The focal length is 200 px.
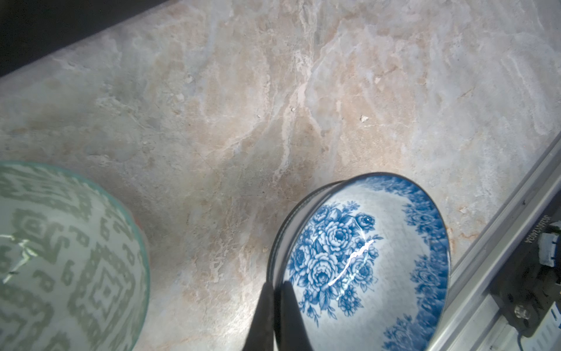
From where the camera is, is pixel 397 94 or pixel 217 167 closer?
pixel 217 167

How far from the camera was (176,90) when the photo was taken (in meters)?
0.161

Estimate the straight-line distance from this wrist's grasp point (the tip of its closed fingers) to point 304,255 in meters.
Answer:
0.041

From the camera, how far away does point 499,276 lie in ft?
0.727

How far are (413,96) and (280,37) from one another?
15.1 centimetres

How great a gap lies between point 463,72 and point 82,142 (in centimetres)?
37.8

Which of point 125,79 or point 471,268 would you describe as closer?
point 125,79

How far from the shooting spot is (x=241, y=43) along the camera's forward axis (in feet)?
0.568

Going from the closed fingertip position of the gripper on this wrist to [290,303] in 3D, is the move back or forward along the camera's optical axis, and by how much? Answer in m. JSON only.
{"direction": "back", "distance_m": 0.017}

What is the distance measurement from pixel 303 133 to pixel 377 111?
84 mm

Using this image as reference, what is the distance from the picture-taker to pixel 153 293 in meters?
0.151

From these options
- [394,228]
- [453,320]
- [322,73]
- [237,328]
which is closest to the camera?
[394,228]

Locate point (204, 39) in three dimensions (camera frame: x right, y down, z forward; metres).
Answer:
(-0.061, -0.111, 0.167)

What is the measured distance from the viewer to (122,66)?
153 mm

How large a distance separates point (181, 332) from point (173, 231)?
0.242 feet

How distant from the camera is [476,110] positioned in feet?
0.747

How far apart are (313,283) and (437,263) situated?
0.084 meters

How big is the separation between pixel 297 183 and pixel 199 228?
0.090 m

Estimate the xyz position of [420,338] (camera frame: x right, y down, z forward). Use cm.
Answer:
(9.2, 9.5, 12.4)

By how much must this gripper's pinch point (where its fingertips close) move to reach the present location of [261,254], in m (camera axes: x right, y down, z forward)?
(-0.013, 0.011, 0.074)

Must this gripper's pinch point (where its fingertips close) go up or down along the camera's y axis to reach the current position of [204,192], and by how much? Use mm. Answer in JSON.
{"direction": "up", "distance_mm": 40}

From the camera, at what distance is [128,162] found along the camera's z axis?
0.151 metres

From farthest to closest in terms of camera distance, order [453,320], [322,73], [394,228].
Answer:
1. [453,320]
2. [322,73]
3. [394,228]

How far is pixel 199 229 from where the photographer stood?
16.0 centimetres

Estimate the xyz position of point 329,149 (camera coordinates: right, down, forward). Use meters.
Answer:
(0.051, -0.026, 0.187)

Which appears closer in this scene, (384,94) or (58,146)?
(58,146)

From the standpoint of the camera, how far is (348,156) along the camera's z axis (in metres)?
0.190
